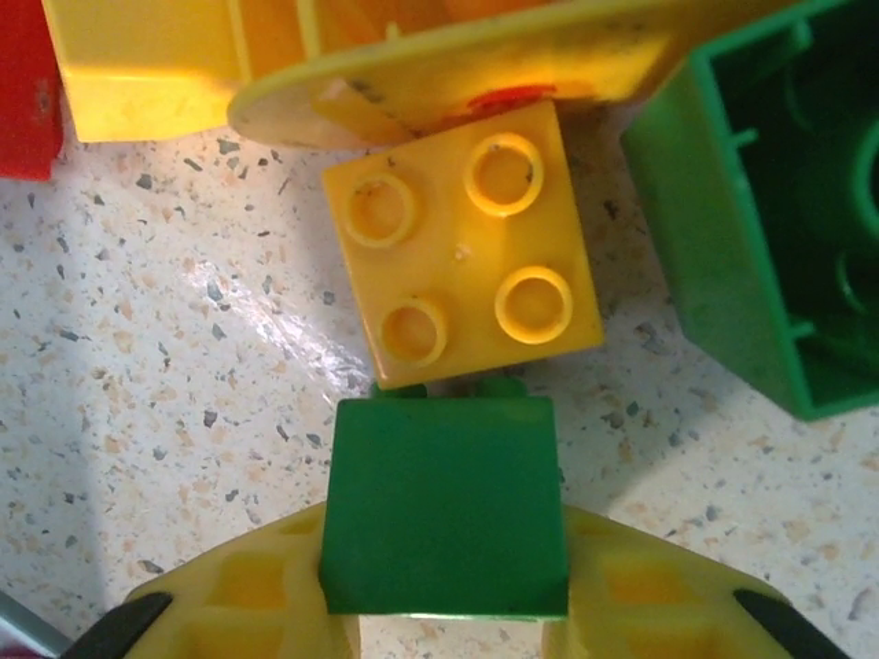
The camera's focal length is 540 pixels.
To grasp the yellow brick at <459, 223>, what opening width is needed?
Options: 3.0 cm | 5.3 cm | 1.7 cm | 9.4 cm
3.0 cm
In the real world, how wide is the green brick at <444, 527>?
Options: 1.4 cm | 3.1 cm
3.1 cm
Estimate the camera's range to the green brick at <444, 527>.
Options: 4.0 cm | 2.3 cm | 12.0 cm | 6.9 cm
6.9 cm
